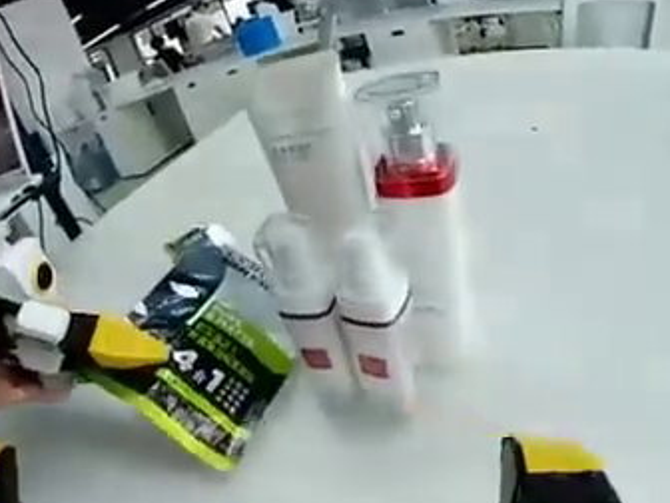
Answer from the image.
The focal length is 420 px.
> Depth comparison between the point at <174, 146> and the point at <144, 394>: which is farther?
the point at <174, 146>
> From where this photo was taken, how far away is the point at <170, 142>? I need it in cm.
348.8 centimetres
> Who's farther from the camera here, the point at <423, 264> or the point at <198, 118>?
the point at <198, 118>
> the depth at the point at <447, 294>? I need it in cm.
21.6 centimetres
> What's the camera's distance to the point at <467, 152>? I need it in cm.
49.4 centimetres
